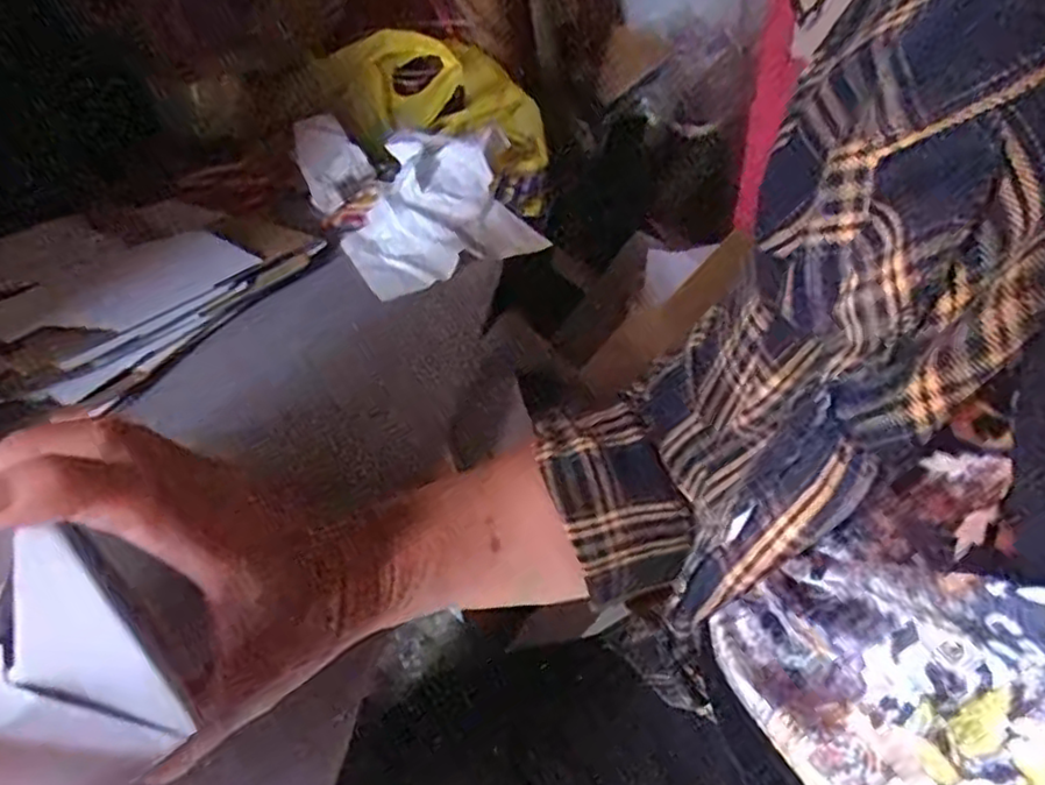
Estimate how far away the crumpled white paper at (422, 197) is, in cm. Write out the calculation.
Edge pixels: (311, 204), (506, 139)
Physical size ≈ 20.1 cm
Apparent size = √((506 - 311)² + (204 - 139)²) = 206 px
Focal length ≈ 750 px
Distance from the camera = focal length · physical size / apparent size = 750 · 20.1 / 206 = 73.2 cm
